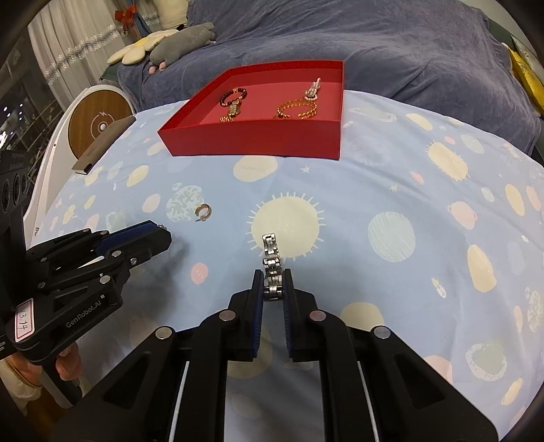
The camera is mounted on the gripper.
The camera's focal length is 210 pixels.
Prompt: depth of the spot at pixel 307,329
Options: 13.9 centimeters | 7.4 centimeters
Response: 7.4 centimeters

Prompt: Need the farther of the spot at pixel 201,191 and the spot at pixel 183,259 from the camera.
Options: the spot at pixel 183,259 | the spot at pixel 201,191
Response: the spot at pixel 201,191

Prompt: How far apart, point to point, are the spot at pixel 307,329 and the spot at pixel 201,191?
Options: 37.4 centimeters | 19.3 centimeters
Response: 19.3 centimeters

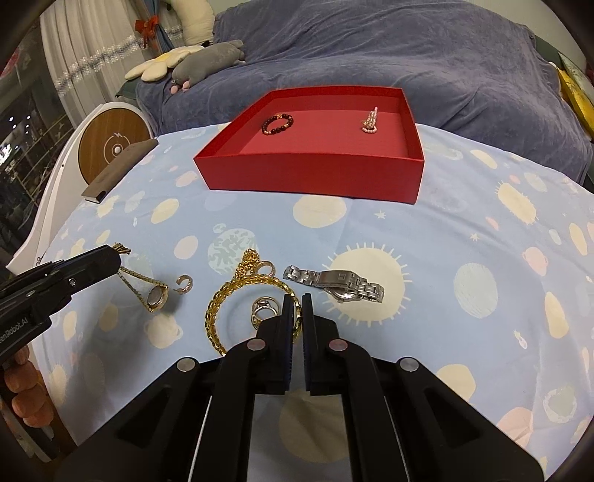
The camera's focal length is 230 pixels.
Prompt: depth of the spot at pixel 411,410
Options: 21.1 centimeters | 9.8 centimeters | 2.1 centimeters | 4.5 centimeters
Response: 4.5 centimeters

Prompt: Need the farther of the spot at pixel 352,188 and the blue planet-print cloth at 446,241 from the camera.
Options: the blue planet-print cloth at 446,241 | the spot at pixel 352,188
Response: the spot at pixel 352,188

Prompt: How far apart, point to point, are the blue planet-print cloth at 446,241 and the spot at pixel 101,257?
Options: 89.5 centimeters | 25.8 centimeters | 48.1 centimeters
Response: 25.8 centimeters

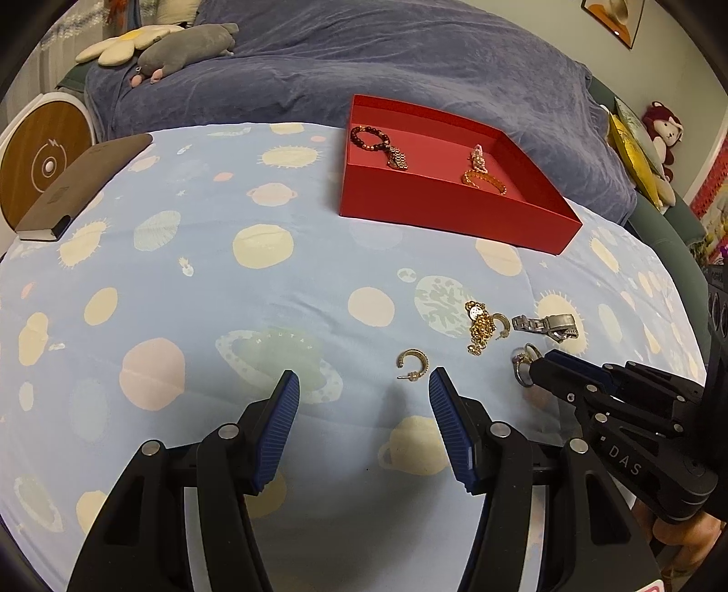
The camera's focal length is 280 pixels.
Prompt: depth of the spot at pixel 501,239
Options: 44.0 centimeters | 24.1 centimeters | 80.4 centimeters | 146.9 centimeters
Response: 24.1 centimeters

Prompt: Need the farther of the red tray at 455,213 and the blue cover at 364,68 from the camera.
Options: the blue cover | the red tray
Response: the blue cover

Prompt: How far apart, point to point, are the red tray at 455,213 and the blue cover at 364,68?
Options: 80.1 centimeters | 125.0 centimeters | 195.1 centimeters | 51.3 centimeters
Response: 80.1 centimeters

